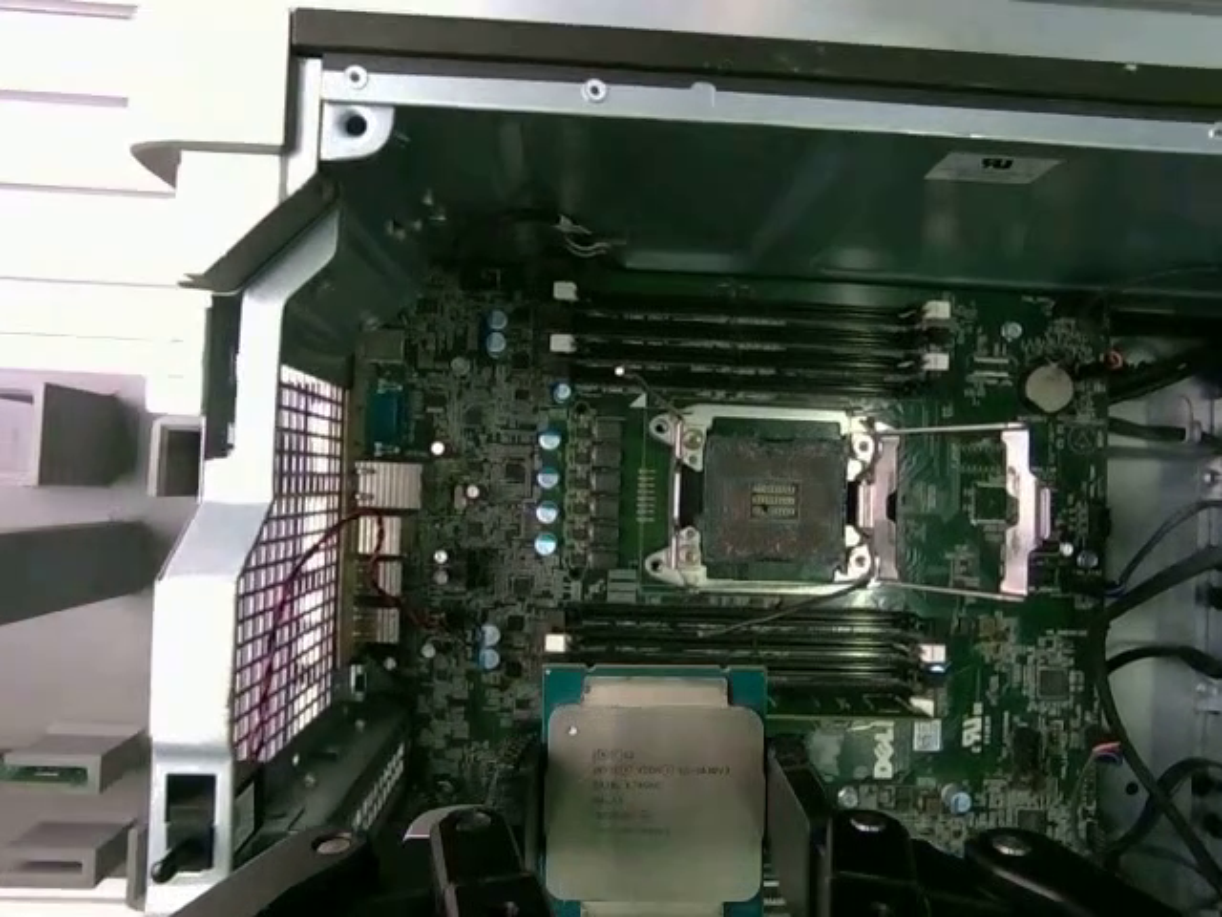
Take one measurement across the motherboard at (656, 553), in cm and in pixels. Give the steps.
Actual span: about 30.1 cm
Endpoints: (358, 538), (1102, 577)
Apparent span = sqrt((1102 - 358)^2 + (577 - 538)^2) = 745 px
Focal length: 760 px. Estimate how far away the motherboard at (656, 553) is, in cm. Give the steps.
Distance from the camera = focal length * actual span / apparent span = 760 * 30.1 / 745 = 30.7 cm
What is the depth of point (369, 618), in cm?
28.5
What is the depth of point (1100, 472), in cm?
31.7
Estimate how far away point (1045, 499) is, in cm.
24.8
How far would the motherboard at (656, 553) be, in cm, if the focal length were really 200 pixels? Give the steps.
Distance from the camera = focal length * actual span / apparent span = 200 * 30.1 / 745 = 8.1 cm
